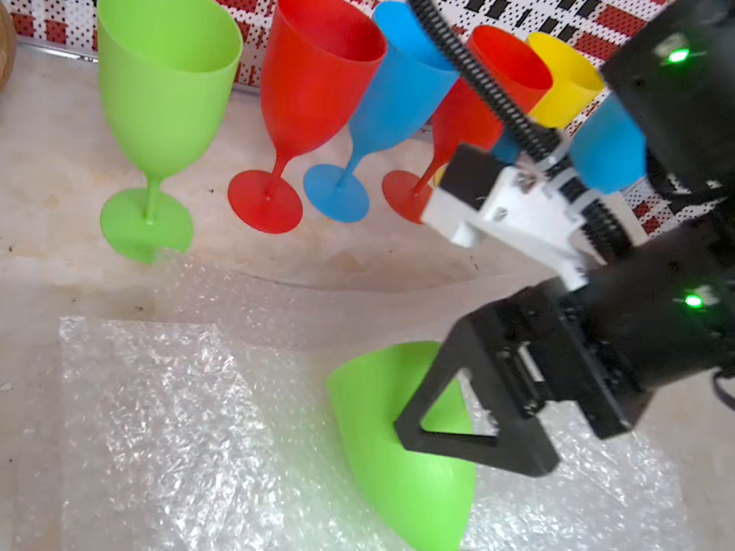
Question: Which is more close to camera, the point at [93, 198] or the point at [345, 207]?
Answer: The point at [93, 198]

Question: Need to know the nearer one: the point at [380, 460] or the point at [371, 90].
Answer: The point at [380, 460]

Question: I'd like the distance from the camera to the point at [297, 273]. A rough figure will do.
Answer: Roughly 0.43 m

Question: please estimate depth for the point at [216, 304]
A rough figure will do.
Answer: Roughly 0.37 m

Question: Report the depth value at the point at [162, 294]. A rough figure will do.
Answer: Roughly 0.35 m

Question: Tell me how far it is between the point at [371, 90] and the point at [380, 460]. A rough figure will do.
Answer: Roughly 0.27 m

